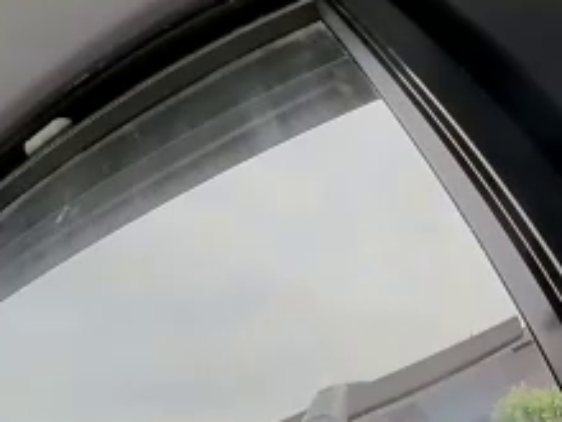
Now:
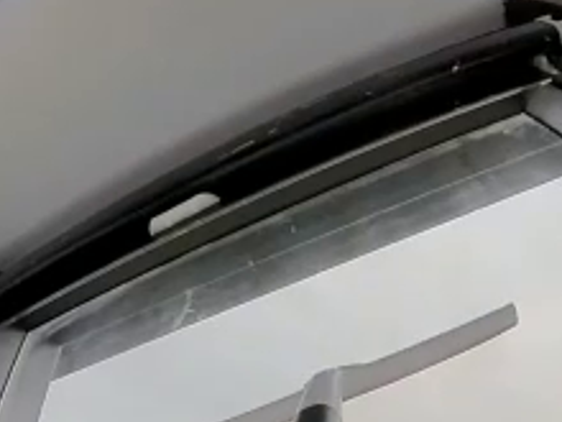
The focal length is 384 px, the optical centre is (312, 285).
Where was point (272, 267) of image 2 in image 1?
[121, 167]
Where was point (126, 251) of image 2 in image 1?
[13, 169]
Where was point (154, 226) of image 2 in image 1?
[29, 147]
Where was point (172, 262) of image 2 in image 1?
[54, 172]
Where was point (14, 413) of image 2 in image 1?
out of view
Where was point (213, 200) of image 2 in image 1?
[67, 122]
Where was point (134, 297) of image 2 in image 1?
[29, 207]
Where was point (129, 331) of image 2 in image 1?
[28, 231]
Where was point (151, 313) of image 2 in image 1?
[43, 215]
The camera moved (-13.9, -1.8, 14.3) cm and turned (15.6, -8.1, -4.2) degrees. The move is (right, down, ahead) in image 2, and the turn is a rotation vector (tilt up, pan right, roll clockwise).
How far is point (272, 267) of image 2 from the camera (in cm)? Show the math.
Same point in image 1: (121, 167)
Lens distortion: too large to triangulate
Depth by eye ≈ 41.1 cm
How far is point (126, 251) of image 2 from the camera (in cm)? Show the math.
Same point in image 1: (13, 169)
Lens distortion: too large to triangulate
Depth by eye ≈ 38.2 cm
